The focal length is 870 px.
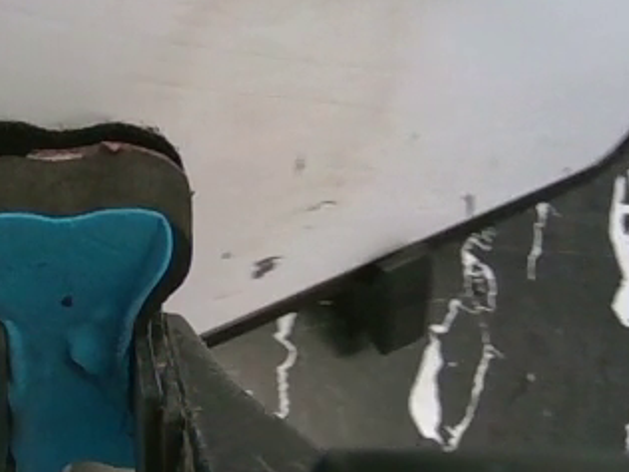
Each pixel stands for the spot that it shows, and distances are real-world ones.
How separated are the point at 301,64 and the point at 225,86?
0.60 inches

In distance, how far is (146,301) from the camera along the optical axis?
12.1 centimetres

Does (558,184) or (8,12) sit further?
(558,184)

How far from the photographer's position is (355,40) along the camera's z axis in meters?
0.155

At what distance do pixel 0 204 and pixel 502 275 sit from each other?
6.99 inches

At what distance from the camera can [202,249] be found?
168 millimetres

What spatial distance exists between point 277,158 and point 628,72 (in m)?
0.098

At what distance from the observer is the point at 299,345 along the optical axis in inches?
9.18

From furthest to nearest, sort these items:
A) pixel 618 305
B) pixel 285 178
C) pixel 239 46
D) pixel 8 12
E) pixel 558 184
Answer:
pixel 618 305
pixel 558 184
pixel 285 178
pixel 239 46
pixel 8 12

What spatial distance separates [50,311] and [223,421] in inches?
1.56

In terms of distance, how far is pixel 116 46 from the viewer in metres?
0.124

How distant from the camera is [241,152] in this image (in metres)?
0.155

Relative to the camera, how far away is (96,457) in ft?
0.462

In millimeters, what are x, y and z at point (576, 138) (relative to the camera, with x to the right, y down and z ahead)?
(61, -23, 225)

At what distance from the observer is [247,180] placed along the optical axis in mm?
162

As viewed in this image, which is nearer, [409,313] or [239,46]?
[239,46]

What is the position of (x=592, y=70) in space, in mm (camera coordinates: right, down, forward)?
(60, -37, 208)

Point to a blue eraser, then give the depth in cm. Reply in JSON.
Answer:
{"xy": [64, 291], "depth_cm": 11.8}
